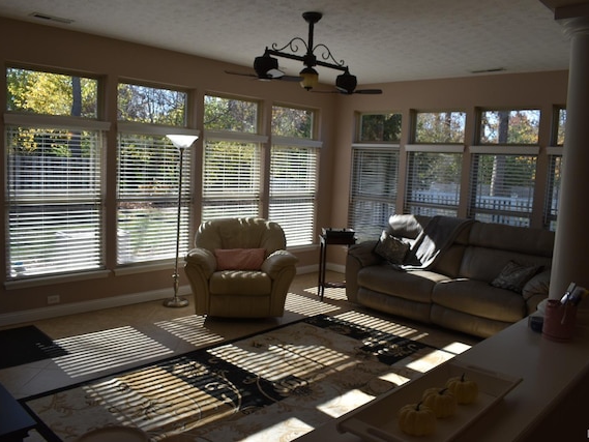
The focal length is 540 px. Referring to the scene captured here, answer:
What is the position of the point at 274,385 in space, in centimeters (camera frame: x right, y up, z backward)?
(-15, -121, -397)

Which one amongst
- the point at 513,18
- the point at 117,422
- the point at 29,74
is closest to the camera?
the point at 117,422

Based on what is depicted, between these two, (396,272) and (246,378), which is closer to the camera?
(246,378)

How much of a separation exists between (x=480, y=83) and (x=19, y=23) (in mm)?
5030

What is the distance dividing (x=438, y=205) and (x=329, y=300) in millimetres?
1940

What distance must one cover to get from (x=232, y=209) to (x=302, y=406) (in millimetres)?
3550

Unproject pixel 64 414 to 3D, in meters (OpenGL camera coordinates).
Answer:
(-1.46, -1.23, -3.41)

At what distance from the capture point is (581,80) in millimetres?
2837

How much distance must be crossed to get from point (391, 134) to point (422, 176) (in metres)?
0.78

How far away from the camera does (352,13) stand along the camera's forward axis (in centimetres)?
410

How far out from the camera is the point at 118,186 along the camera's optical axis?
5.67 metres

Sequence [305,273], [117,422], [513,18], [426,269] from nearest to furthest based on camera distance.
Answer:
[117,422] → [513,18] → [426,269] → [305,273]

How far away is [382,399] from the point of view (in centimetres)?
169

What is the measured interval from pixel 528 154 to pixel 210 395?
4.52 meters

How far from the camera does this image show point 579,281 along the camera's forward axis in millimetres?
2945

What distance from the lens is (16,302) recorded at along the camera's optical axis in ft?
16.6

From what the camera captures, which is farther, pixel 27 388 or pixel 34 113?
pixel 34 113

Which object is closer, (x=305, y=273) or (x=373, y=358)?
(x=373, y=358)

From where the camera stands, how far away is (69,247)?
5398 mm

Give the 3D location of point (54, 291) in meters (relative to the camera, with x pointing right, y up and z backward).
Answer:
(-2.38, -0.70, -5.30)

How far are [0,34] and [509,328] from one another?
474 cm

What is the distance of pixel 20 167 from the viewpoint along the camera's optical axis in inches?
197

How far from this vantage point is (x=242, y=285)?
5193 mm
